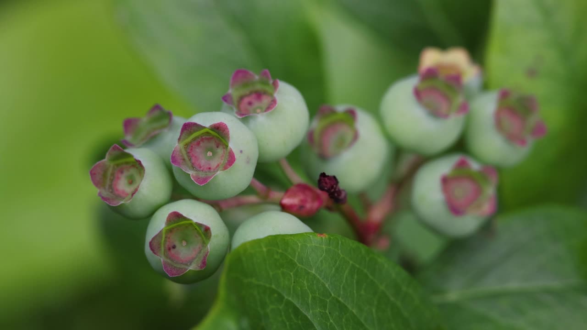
How far is it from the pink calyx crown at (203, 151) over to the unripe blueberry at (268, 112)?
Answer:
10 mm
Does the camera see point (407, 87) at a greater distance than the pink calyx crown at (203, 151)?
(a) No
(b) Yes
Answer:
(b)
The unripe blueberry at (268, 112) — depth?
(a) 104 mm
(b) 47 mm
Answer:
(a)
Looking at this photo, what's the depth of point (358, 170)?
(a) 74 mm
(b) 46 mm
(c) 119 mm
Answer:
(c)
Let me know the depth of point (165, 182).
(a) 51 mm
(b) 103 mm
Answer:
(b)
